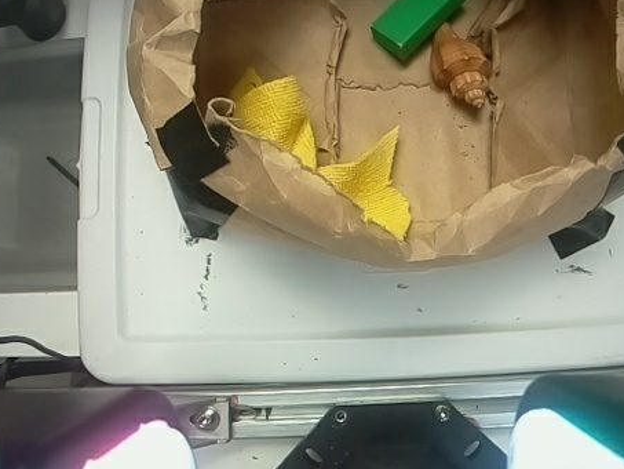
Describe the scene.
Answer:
An open brown paper bag is held with black tape on a white plastic surface. Inside it are a green block, a spiral seashell and some yellow textured fabric. Parts of the gripper, with bright glare on two dark fingers, show along the bottom edge.
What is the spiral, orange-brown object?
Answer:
A seashell
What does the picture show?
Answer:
A view from above of an open paper bag holding a shell, a green block and yellow fabric, taped to a white surface.
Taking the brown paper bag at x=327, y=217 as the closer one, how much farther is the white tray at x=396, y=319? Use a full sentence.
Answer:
The extra depth of the white tray at x=396, y=319 over the brown paper bag at x=327, y=217 is 0.111 meters.
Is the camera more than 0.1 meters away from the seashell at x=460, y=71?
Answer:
Yes
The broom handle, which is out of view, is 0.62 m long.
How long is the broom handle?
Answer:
0.62 m
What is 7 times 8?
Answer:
56
